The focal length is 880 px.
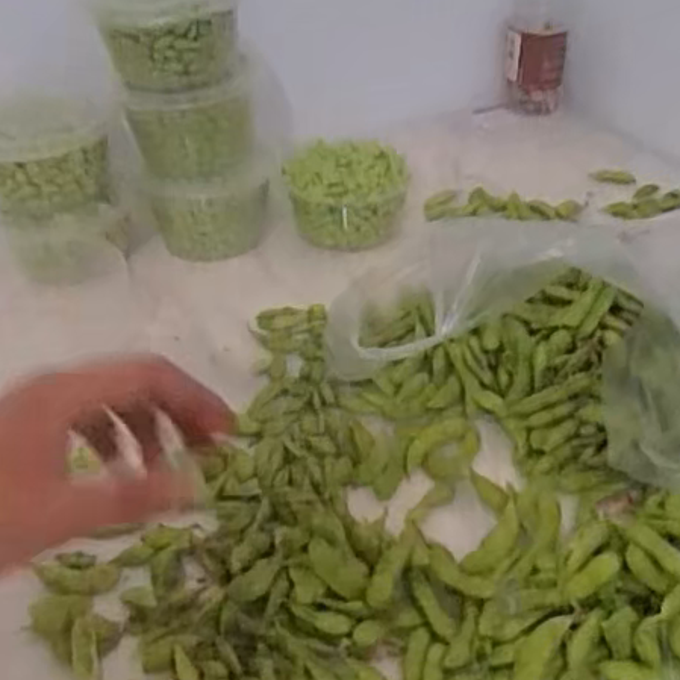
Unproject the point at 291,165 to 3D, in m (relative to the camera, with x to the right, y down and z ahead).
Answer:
(-0.039, -0.139, 0.695)

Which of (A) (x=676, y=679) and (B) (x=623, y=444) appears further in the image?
(B) (x=623, y=444)

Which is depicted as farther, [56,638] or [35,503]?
[56,638]

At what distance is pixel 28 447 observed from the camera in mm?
327

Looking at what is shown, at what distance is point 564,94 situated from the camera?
91.6cm

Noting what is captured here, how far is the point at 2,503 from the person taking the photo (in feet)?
1.059

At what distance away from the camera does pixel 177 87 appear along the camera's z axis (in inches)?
23.79

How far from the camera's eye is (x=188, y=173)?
648 mm

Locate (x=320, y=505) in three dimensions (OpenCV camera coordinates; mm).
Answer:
(-11, 89, 486)

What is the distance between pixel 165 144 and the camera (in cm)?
63.1

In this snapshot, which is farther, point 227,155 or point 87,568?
point 227,155

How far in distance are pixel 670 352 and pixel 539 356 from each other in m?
0.077

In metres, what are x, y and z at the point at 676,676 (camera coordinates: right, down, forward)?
(0.143, 0.142, 0.386)

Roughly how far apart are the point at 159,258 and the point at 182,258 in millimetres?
18

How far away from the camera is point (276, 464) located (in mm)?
513

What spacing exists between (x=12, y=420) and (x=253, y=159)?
372 mm

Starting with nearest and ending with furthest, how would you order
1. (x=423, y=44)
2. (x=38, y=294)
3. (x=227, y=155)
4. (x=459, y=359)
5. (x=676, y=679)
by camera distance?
(x=676, y=679) < (x=459, y=359) < (x=227, y=155) < (x=38, y=294) < (x=423, y=44)

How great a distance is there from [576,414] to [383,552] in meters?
0.148

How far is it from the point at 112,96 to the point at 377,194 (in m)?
0.207

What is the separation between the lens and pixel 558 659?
1.362 ft

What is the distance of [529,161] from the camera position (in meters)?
0.814

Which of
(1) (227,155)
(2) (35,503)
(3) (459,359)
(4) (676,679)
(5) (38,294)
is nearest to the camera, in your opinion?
(2) (35,503)

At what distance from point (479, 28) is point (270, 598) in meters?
0.564
